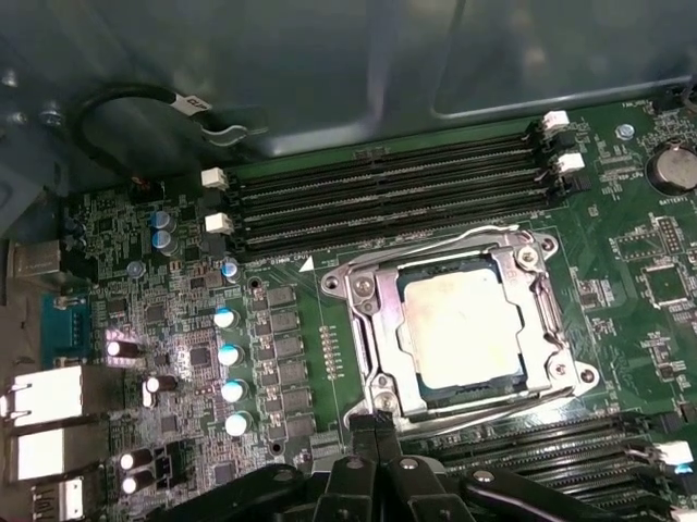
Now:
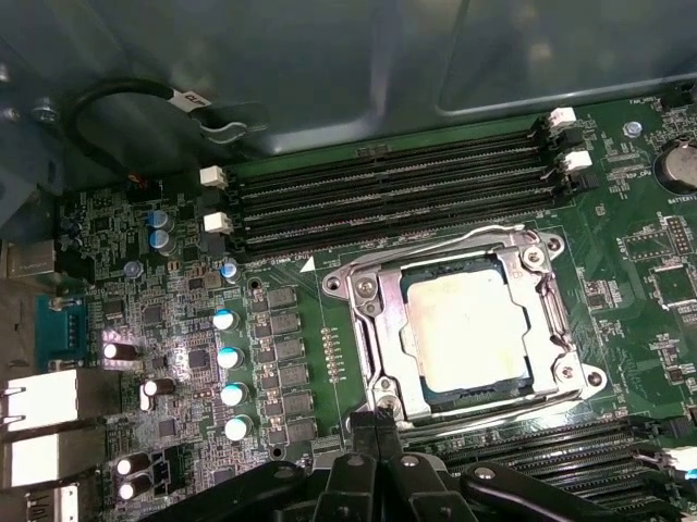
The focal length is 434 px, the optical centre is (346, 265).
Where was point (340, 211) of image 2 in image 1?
[338, 212]
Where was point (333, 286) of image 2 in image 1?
[332, 285]
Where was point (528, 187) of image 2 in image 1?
[522, 188]
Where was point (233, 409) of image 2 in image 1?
[233, 405]
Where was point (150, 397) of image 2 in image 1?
[153, 394]
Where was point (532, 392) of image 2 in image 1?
[525, 388]
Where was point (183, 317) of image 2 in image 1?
[185, 315]
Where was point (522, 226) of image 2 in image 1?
[516, 227]
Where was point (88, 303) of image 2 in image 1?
[92, 302]
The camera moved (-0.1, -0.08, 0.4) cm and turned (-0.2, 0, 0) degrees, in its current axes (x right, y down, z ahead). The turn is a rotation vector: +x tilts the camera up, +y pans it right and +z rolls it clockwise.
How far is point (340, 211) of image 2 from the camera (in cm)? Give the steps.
In image 1: (338, 212)
Lens distortion: small
With the camera's turn undone = (338, 212) rotated by (0.2, 0, 0) degrees = (338, 210)
Shift in x = 338 − 340 = -2 px, too small to triangulate
Depth by eye ≈ 18.4 cm
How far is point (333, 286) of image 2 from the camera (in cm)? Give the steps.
In image 1: (332, 285)
Lens distortion: small
With the camera's turn undone = (332, 285) rotated by (0.2, 0, 0) degrees = (332, 283)
Shift in y = 283 − 286 = -3 px, too small to triangulate
Depth by eye ≈ 17.9 cm
